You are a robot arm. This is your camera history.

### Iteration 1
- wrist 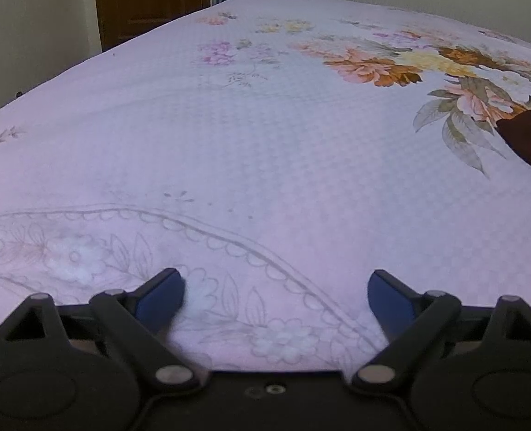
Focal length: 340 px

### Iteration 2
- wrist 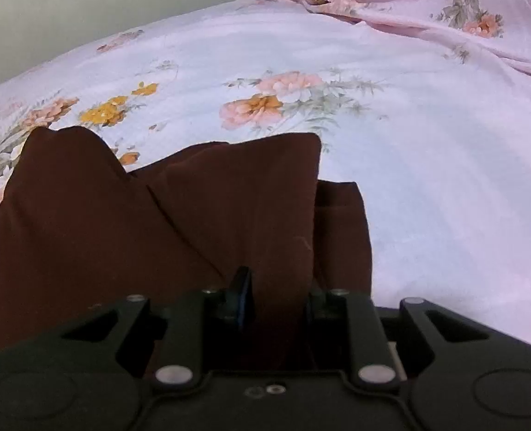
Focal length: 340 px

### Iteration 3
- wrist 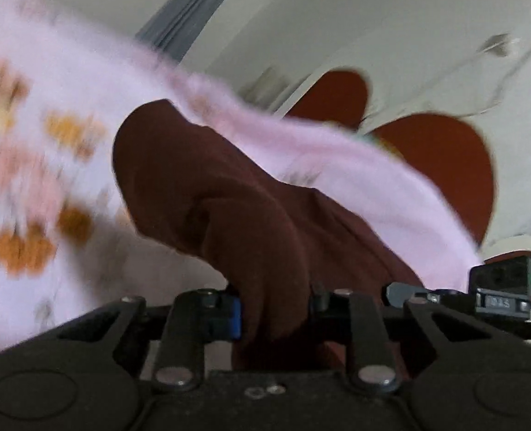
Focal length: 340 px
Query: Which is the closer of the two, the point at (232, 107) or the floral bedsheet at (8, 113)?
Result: The floral bedsheet at (8, 113).
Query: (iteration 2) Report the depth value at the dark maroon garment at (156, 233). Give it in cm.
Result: 18.2 cm.
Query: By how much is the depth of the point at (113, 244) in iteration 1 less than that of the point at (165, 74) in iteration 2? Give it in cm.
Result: 27.8 cm.
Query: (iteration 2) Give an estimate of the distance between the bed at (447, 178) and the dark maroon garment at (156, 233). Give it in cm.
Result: 18.7 cm.
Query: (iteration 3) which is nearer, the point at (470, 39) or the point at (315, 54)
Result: The point at (470, 39).
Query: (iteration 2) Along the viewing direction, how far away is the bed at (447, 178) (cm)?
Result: 20.7 cm.
